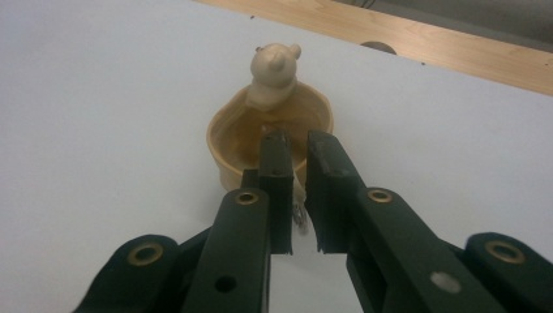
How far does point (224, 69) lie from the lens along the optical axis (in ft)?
0.98

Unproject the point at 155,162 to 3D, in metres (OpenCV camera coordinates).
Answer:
(-0.103, 0.005, 0.242)

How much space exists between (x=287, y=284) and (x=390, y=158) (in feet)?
0.44

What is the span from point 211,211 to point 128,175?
0.08 m

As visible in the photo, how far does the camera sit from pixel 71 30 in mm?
332

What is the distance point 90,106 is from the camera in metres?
0.27

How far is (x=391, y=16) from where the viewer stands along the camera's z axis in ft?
1.23

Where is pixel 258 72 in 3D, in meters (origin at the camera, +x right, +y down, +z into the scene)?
(-0.010, -0.049, 0.167)

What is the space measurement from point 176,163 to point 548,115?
0.35m

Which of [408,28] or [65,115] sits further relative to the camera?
[408,28]

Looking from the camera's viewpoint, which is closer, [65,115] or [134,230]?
[134,230]

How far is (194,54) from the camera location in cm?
31.1

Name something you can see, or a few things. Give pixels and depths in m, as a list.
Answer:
- wooden cup (236, 140): 0.195 m

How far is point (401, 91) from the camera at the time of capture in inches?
11.10

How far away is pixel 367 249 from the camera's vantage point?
0.236 feet

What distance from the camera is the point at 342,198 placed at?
8.0 centimetres

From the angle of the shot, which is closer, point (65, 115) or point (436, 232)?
point (436, 232)

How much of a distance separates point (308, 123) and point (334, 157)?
11.0 cm
